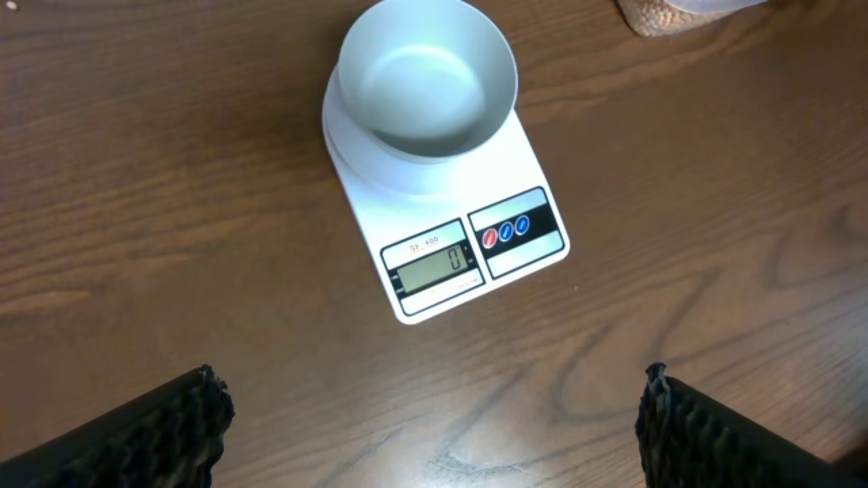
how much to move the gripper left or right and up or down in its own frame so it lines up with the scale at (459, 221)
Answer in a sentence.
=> Move the gripper 0.6 inches right and 2.5 inches down.
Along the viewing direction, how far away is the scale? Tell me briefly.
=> About 13.5 inches.
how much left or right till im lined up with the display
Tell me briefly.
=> Just about 0.2 inches right.
